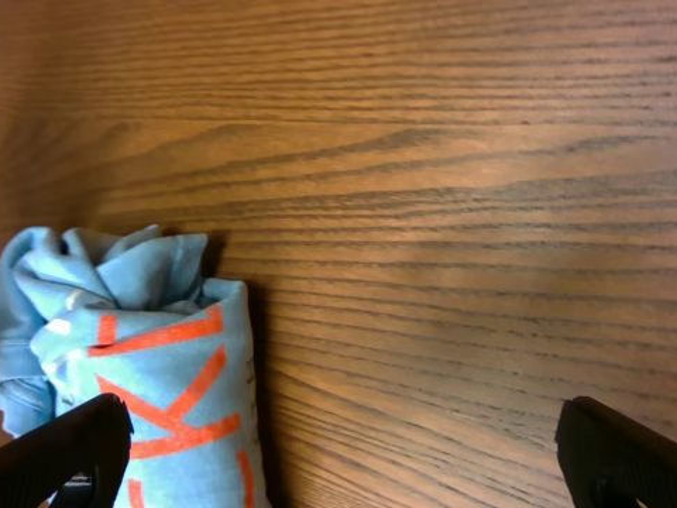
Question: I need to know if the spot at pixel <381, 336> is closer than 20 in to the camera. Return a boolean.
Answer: True

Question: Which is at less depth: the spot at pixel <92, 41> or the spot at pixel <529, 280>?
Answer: The spot at pixel <529, 280>.

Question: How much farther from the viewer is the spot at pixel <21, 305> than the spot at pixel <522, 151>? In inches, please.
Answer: About 2.7 in.

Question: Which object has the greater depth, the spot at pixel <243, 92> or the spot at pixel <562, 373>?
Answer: The spot at pixel <243, 92>.

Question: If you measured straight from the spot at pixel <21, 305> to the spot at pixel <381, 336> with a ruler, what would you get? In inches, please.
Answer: About 7.5 in.

